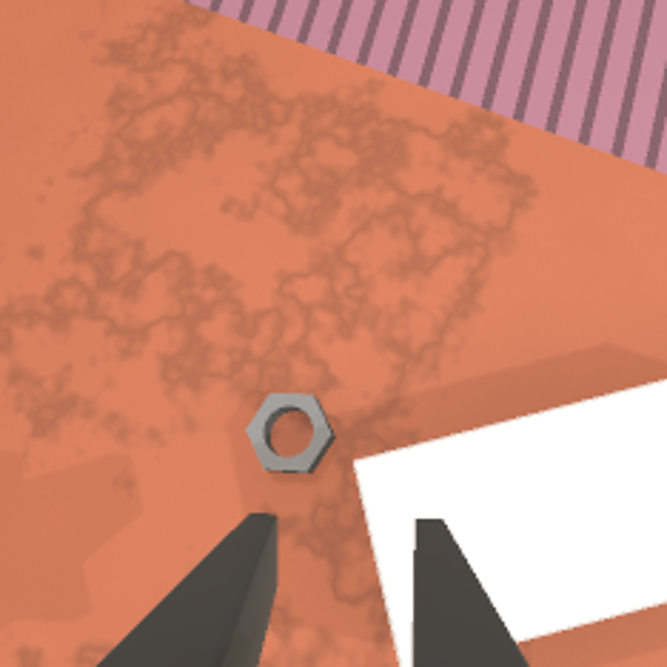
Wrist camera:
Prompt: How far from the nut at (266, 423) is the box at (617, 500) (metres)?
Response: 0.094m or so.

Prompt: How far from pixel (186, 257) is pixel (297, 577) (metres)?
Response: 0.091m or so.

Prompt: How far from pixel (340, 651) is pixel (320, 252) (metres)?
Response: 0.103m or so.

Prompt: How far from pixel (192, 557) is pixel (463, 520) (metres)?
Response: 0.086m or so.

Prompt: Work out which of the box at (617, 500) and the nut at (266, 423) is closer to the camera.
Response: The box, by the look of it.

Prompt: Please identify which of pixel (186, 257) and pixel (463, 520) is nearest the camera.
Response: The nearer one is pixel (463, 520).

